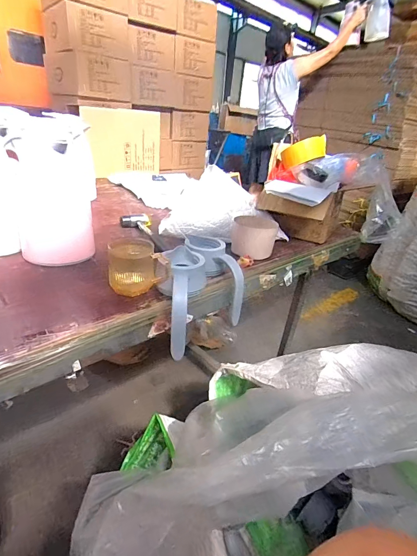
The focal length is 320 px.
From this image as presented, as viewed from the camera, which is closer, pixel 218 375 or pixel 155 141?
pixel 218 375

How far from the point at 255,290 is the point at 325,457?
0.35 m

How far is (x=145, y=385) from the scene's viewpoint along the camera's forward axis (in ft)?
4.45

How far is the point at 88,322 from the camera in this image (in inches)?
18.78

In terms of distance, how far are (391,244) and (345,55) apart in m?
1.45

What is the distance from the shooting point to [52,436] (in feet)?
3.40

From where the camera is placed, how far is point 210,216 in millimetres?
827

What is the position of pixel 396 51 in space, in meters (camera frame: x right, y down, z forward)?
(1.180, -1.421, 2.004)

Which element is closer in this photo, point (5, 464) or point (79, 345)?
point (79, 345)

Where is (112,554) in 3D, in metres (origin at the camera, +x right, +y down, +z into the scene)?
(-0.162, 0.467, 0.542)

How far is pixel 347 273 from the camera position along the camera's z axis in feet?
8.50

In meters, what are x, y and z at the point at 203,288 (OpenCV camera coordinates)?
(-0.009, 0.020, 0.600)

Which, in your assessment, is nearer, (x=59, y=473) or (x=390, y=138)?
(x=59, y=473)

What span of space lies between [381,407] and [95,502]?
628 millimetres

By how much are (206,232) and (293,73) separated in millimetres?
2121

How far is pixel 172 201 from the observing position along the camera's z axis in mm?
1112

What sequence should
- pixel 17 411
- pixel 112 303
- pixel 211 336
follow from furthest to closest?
pixel 211 336 > pixel 17 411 > pixel 112 303

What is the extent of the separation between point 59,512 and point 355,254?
241.0 cm

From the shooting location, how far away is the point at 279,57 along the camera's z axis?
223.1 centimetres

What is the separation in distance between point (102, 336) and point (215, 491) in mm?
288

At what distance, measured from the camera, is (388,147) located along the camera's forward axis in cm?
221.6

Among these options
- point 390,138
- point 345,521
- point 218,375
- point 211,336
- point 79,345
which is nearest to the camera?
point 79,345

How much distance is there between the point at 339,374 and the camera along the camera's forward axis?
2.578 feet
